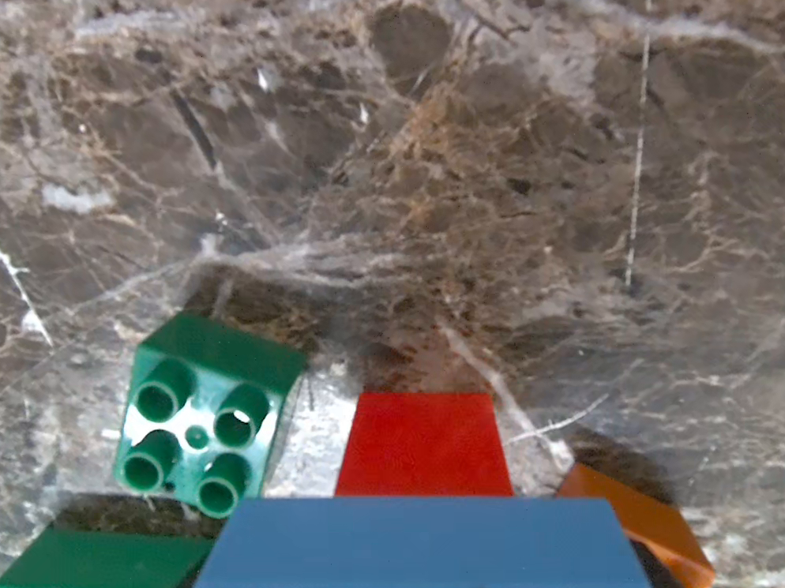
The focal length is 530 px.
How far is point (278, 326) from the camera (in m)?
0.127
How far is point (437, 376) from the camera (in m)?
0.129
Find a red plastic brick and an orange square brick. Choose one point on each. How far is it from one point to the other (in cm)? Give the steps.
Red plastic brick: pixel (426, 445), depth ≈ 11.0 cm
Orange square brick: pixel (652, 521), depth ≈ 12.8 cm
Difference in the image plane ≈ 5.9 cm
Depth difference = 12.8 - 11.0 = 1.8 cm
Total distance = sqrt(difference in the image plane^2 + depth difference^2) = sqrt(5.9^2 + 1.8^2) = 6.2 cm
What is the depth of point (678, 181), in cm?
11.5
